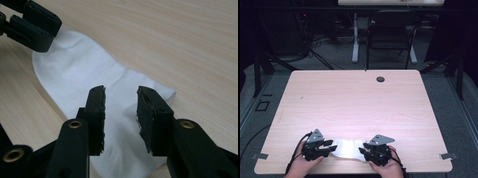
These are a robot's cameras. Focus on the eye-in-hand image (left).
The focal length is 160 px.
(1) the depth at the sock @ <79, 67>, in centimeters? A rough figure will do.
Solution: About 19 centimeters.
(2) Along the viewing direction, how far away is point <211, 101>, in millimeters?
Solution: I'd estimate 154 millimeters.
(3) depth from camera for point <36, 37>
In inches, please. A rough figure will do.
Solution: The camera is 6 inches from point <36, 37>.
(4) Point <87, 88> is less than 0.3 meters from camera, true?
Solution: Yes.
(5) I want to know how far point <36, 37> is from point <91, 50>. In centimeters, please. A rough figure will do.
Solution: Somewhere around 7 centimeters.
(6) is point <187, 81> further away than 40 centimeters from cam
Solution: No.
